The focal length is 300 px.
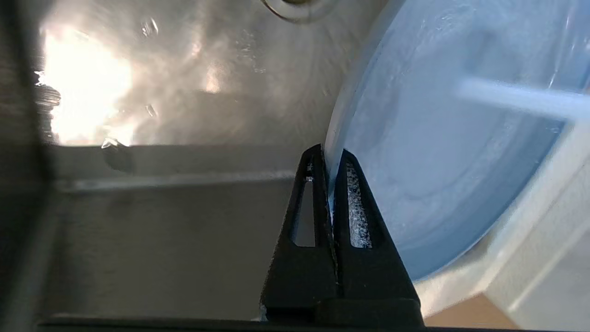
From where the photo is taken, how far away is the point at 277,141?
1.375ft

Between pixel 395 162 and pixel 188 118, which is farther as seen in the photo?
pixel 188 118

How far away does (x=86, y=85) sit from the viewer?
0.283m

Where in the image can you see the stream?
(521, 99)

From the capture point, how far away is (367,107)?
0.458 feet

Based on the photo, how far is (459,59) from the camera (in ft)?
0.511

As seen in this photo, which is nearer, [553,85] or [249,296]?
[553,85]

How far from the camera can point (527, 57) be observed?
0.174 m

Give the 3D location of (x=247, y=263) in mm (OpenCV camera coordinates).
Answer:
(-50, 96, 307)

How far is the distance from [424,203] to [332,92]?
0.263 meters

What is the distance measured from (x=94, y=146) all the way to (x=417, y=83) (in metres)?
0.319

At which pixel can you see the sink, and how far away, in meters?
(184, 115), 0.342 meters

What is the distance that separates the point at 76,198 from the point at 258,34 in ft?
0.881

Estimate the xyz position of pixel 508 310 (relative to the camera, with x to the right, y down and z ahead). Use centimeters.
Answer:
(36.1, 24.0, 50.2)

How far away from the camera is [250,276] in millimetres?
296

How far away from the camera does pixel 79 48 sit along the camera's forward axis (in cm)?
26.6

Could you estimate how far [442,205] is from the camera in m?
0.203

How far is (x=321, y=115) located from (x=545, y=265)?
435 mm
